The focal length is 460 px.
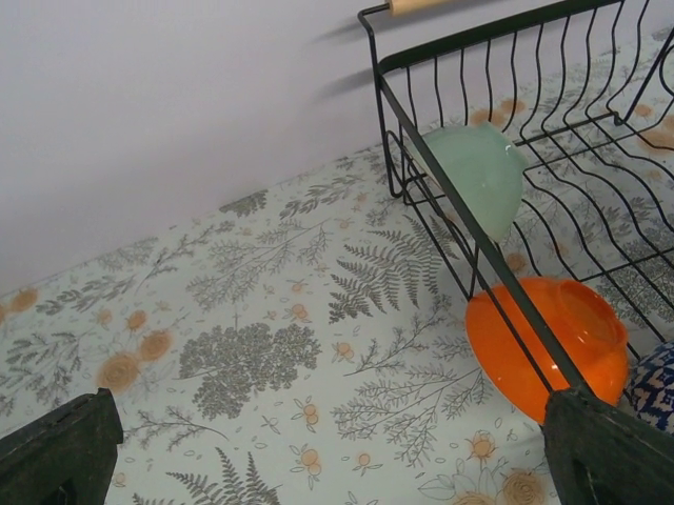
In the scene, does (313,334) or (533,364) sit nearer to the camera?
(533,364)

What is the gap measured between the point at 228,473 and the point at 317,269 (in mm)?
200

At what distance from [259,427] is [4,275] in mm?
324

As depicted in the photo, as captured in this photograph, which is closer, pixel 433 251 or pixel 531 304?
pixel 531 304

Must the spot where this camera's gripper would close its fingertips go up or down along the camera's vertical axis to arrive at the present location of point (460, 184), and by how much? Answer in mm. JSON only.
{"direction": "up", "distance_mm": 88}

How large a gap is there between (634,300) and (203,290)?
39.8 cm

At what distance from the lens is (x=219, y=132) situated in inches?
17.67

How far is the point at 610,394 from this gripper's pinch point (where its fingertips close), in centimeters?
27.0

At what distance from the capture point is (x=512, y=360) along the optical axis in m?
0.293

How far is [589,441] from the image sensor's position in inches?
3.14

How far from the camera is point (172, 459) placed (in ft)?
1.198

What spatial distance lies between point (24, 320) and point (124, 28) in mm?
316

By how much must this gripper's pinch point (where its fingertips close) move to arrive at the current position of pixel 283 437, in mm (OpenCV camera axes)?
(-41, 115, 272)

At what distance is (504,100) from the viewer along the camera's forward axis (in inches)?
22.63

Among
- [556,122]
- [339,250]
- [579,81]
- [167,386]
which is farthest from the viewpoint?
[579,81]

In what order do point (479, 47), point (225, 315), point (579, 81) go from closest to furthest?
point (225, 315) < point (479, 47) < point (579, 81)

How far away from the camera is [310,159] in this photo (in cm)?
52.9

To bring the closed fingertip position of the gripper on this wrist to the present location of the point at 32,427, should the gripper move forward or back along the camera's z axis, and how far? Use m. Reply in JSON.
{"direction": "back", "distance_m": 0.022}

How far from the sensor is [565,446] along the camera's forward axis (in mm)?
88

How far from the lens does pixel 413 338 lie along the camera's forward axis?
1.330 ft

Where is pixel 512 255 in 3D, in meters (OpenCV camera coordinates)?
(0.168, 0.003, 0.444)

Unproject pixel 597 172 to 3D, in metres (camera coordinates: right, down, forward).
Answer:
(0.277, -0.086, 0.492)

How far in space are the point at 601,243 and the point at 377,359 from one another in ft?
0.796

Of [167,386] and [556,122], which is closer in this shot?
[167,386]

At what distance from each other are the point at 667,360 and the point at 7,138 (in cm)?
52.7

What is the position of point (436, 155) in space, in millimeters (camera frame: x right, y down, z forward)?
(81, -79, 375)

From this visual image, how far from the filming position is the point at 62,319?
45.7cm
